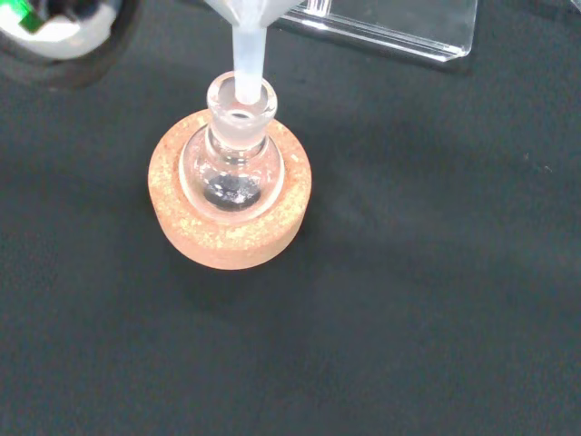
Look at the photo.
<question>Taking pixel (44, 214) as the reference, how far behind it is pixel (452, 103) in depth, in mm?</question>
<answer>54</answer>
<question>What's nearer the camera in this picture, pixel (469, 124) or pixel (531, 396)?</question>
<answer>pixel (531, 396)</answer>
<question>For this image, is pixel (238, 396) less than 130 millimetres away from the camera?</question>
<answer>No</answer>
